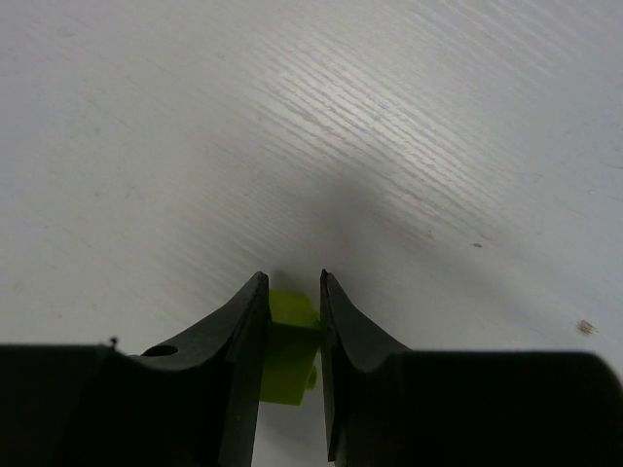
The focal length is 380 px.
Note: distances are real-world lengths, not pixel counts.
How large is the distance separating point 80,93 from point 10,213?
0.065 metres

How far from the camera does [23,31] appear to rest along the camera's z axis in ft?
0.517

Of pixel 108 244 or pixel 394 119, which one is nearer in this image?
pixel 394 119

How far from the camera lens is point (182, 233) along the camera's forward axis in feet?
0.543

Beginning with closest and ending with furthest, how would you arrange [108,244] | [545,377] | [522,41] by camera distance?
[545,377] < [522,41] < [108,244]

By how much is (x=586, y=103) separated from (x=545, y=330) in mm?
89

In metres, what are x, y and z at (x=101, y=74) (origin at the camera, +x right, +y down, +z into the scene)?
(-0.088, -0.069, 0.157)

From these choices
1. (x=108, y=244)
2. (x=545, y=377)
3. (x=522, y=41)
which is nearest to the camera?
(x=545, y=377)

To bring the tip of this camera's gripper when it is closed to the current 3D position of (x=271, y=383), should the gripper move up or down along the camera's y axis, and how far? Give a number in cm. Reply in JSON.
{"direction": "down", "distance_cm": 3.5}

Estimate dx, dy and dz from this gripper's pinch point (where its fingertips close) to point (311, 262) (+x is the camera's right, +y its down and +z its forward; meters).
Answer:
(0.006, -0.007, 0.012)

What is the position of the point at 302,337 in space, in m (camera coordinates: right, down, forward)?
(-0.003, 0.035, 0.135)

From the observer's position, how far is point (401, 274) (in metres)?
0.158

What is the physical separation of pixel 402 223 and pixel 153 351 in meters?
0.108

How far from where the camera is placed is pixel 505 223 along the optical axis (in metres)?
0.150

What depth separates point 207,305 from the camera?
170 mm

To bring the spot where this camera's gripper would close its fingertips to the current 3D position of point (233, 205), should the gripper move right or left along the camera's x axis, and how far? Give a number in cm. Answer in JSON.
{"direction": "left", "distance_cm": 2.7}

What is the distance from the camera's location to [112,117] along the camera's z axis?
0.524 feet

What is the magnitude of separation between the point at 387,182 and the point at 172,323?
0.374 ft

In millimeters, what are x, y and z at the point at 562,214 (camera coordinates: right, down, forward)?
(98, -10, 147)

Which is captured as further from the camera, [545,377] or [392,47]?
[392,47]

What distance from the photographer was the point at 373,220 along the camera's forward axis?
0.155 meters

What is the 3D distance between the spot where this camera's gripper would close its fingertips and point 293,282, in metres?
0.014

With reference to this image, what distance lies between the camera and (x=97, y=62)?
157 millimetres

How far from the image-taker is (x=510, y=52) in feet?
0.456

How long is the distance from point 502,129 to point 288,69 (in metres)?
0.086

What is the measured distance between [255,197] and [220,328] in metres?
0.079

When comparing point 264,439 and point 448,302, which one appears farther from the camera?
point 264,439
